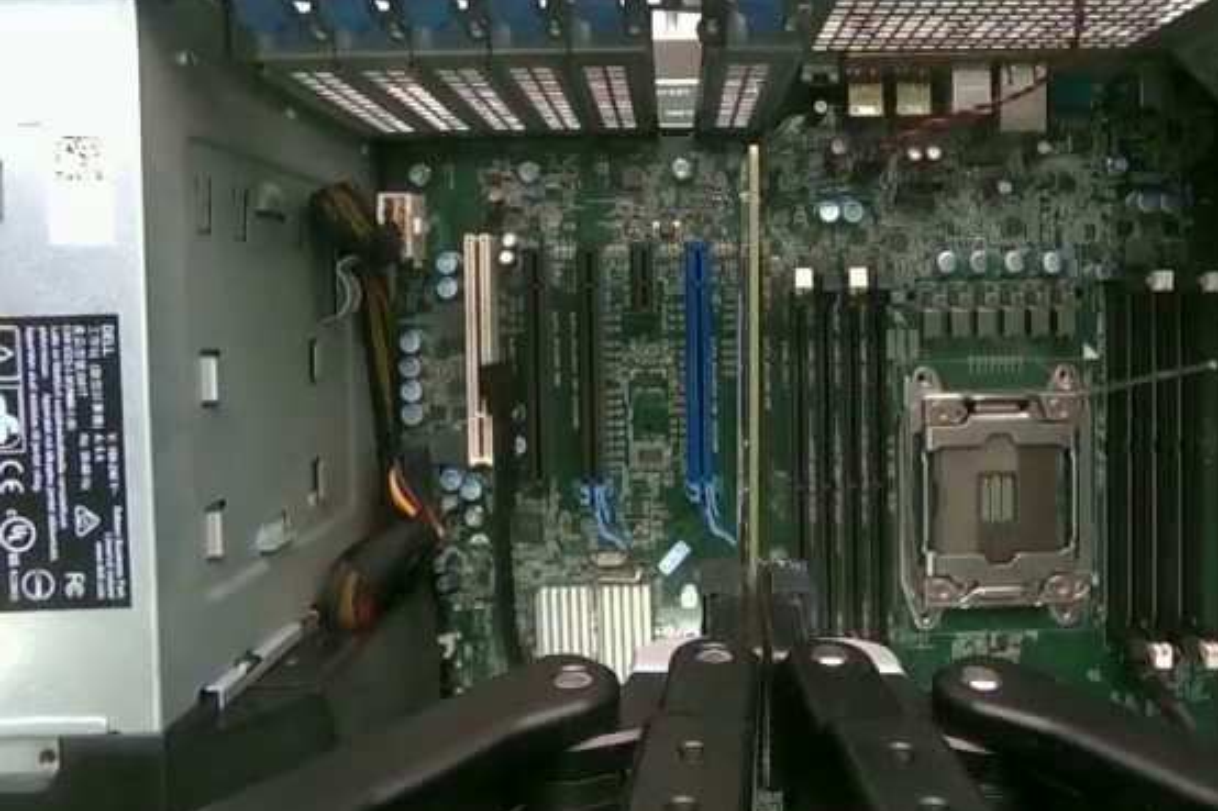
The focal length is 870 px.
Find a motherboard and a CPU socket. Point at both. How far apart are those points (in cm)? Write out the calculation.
Motherboard: pixel (876, 350), depth ~ 33.5 cm
CPU socket: pixel (994, 464), depth ~ 33.5 cm
Gap across the image ~ 6.4 cm
Depth gap = 33.5 - 33.5 = 0.0 cm
Straight-line distance = sqrt(gap across the image**2 + depth gap**2) = sqrt(6.4**2 + 0.0**2) = 6.4 cm
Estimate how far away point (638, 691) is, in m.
0.104
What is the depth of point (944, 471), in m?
0.335
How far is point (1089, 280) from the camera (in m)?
0.338
